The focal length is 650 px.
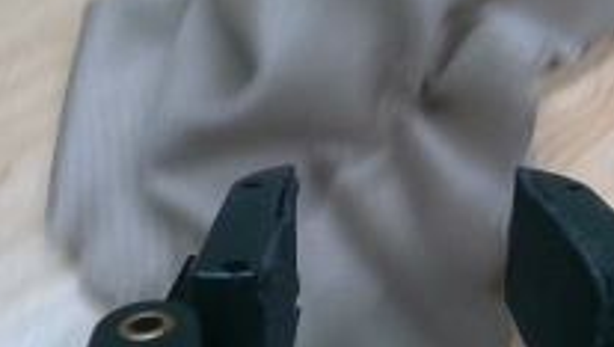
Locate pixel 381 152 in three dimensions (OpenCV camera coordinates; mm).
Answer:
(15, -4, 131)

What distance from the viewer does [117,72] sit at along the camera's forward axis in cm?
16.0

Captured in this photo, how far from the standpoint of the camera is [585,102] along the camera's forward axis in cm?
16.8

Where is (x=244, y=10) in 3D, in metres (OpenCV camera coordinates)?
(-0.013, -0.035, 0.140)

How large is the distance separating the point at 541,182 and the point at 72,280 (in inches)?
3.74

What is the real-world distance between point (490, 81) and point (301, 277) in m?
0.052

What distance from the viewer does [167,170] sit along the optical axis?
132mm

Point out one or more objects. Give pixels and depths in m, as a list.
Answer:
- cloth (366, 37): 0.124 m

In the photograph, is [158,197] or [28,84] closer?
[158,197]

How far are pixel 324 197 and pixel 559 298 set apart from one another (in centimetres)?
6.2

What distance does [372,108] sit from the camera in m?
0.128

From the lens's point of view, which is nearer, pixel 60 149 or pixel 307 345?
pixel 307 345

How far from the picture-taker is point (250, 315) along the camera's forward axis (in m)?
0.073

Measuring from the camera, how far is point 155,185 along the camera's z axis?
5.20 inches

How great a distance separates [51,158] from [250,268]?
0.093 m

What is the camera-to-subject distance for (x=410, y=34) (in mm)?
121

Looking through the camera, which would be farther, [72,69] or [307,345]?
[72,69]

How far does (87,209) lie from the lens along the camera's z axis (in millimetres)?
142
